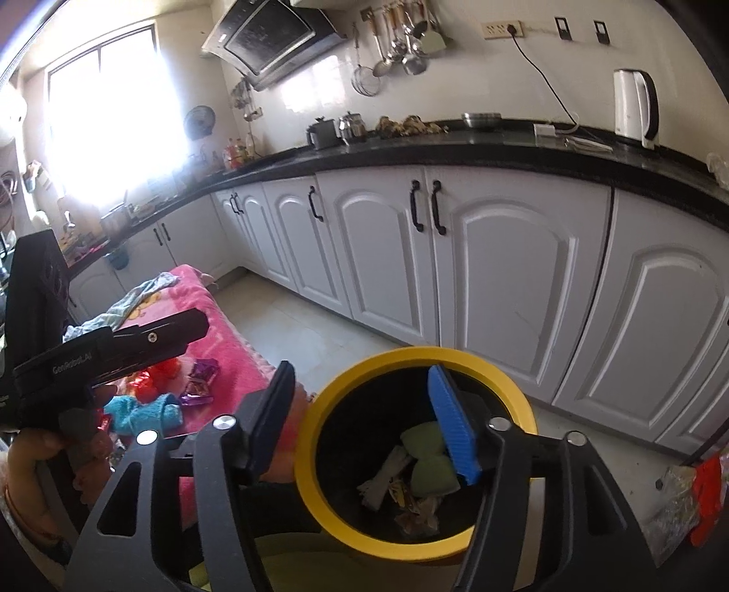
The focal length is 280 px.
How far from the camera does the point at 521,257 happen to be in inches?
19.86

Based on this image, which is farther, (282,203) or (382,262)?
(282,203)

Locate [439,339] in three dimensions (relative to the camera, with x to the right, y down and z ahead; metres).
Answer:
(0.241, 0.125, 0.839)

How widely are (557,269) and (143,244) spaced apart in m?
2.043

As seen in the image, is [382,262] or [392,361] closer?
[392,361]

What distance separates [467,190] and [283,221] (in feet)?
2.725

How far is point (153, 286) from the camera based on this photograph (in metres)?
0.715

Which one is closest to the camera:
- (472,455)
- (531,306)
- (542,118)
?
(472,455)

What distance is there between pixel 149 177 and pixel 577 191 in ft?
8.452

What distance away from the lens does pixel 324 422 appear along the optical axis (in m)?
0.324

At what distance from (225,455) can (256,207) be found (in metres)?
1.373

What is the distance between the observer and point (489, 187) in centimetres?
47.3

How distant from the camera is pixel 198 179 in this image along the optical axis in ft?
6.244

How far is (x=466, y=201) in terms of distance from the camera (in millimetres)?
527

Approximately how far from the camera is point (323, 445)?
31.3cm

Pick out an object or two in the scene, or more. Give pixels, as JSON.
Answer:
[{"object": "white foam net", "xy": [385, 474]}, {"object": "green foam net", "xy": [431, 474]}, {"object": "white kettle", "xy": [634, 107]}]

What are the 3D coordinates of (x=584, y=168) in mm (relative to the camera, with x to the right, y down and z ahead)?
(356, -209, 303)

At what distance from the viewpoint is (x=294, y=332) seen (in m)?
1.338
